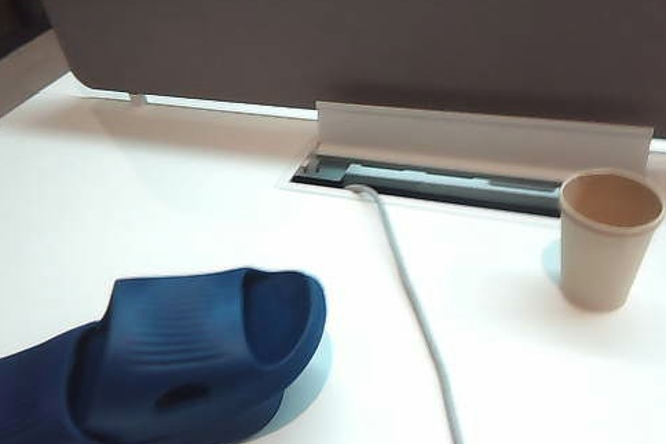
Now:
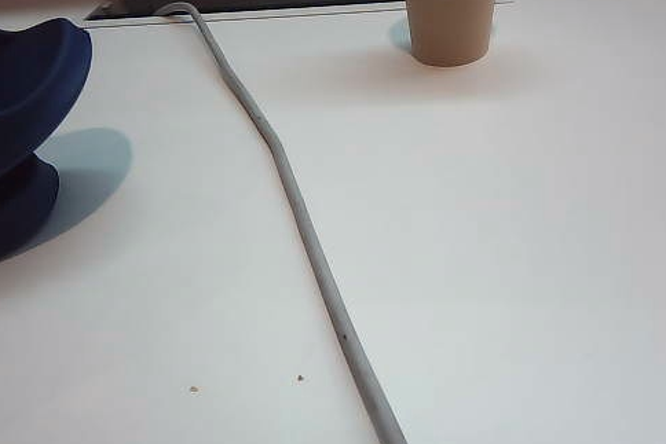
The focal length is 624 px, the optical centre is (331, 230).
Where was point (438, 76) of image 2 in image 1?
[579, 319]
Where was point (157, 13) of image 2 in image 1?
[348, 187]
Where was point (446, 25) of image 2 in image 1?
[592, 286]
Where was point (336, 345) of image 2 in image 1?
out of view
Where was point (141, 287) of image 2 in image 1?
out of view
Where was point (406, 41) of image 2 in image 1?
[556, 271]
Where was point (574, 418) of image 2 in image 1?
out of view
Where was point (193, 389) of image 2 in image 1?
out of view
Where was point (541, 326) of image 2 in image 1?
out of view
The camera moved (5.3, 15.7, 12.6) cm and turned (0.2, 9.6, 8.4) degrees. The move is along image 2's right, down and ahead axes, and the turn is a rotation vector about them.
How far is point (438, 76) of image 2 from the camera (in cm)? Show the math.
Match in image 1: (579, 319)
Lens distortion: small
Without the rotation = (579, 319) rotated by (-0.2, -9.6, -8.4) degrees = (475, 289)
Disparity in y = 289 − 76 = 213 px
Pixels from centre = 289 − 230 = 59 px
Depth = (focal length × move down − pixels from centre × move ahead) / disparity = (624 × 15.7 − 59 × 12.6) / 213 = (9796.8 − 743.4) / 213 = 9053.4 / 213 = 42.5 cm
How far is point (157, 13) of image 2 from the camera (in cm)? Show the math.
Match in image 1: (348, 187)
Lens distortion: small
Without the rotation = (348, 187) rotated by (-0.2, -9.6, -8.4) degrees = (237, 194)
Disparity in y = 194 − 13 = 181 px
Pixels from centre = 194 − 230 = -36 px
Depth = (focal length × move down − pixels from centre × move ahead) / disparity = (624 × 15.7 − (-36) × 12.6) / 181 = (9796.8 − (-453.6)) / 181 = 10250.4 / 181 = 56.6 cm
